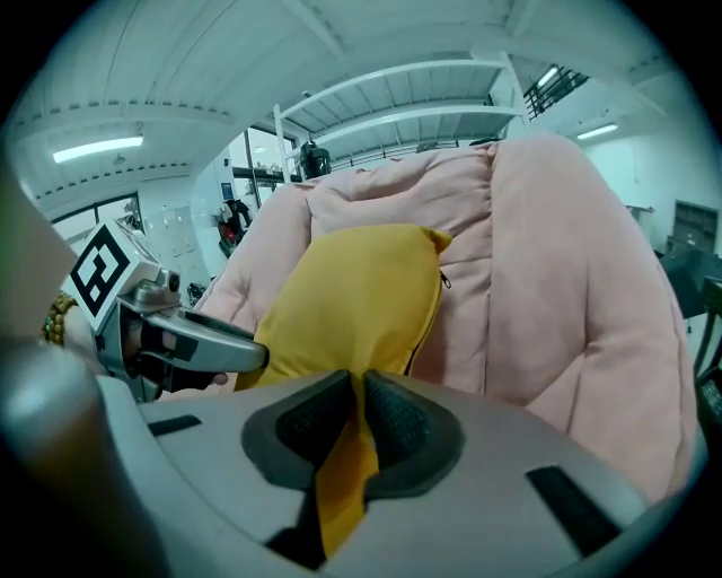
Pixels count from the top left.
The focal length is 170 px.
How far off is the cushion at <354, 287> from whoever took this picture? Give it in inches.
4.9
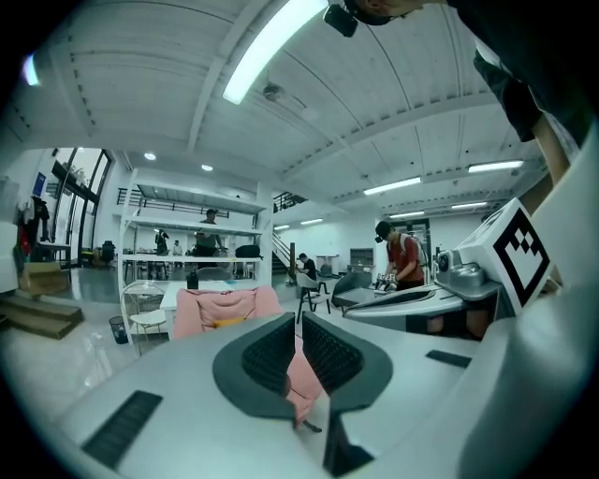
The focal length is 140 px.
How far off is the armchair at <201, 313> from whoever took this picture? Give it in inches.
27.5
